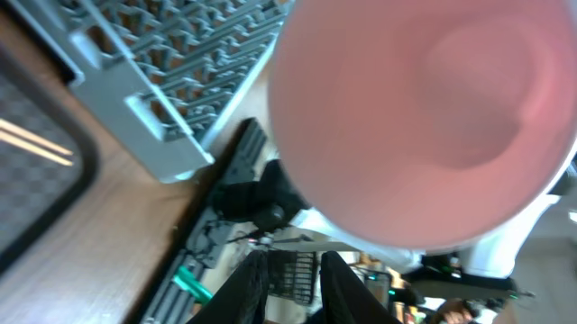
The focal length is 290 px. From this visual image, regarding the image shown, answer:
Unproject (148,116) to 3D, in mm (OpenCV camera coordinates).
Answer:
(-160, -52, 327)

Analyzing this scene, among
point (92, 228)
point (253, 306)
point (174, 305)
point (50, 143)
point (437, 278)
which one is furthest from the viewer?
point (437, 278)

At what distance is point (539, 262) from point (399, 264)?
445.7 centimetres

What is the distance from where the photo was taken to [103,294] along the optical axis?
0.318 metres

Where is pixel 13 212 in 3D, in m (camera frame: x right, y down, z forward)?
(-0.248, 0.045, 0.258)

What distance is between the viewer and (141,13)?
1.260 ft

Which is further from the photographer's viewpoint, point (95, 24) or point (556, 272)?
point (556, 272)

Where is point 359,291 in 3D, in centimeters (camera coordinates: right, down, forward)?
(1.5, 2.9, 6.6)

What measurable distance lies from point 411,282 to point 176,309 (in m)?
0.327

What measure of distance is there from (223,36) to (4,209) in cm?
39.1

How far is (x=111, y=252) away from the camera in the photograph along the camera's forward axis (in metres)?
0.332

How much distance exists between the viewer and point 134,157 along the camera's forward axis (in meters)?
0.373

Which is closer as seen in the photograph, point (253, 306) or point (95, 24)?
point (253, 306)

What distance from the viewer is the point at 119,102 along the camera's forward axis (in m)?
0.311

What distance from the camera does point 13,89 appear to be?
271 millimetres

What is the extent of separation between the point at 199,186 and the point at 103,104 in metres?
0.189

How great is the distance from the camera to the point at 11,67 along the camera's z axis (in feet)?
0.890

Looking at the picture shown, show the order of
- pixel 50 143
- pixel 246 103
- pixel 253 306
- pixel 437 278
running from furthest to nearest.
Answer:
pixel 246 103 > pixel 437 278 > pixel 50 143 > pixel 253 306

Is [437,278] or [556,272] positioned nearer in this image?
[437,278]

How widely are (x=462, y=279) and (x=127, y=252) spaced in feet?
1.424

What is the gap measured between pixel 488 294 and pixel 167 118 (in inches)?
18.29

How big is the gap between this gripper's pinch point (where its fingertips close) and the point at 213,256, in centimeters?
37.6

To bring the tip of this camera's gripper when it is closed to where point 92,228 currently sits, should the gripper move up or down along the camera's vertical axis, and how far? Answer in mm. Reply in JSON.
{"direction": "down", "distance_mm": 38}

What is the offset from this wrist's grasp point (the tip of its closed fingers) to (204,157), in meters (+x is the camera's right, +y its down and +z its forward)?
(-0.102, -0.039, 0.252)

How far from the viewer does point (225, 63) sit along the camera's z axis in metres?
0.534

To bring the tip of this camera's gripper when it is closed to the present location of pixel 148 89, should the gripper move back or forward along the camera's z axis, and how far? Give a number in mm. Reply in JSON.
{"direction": "forward", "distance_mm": 197}
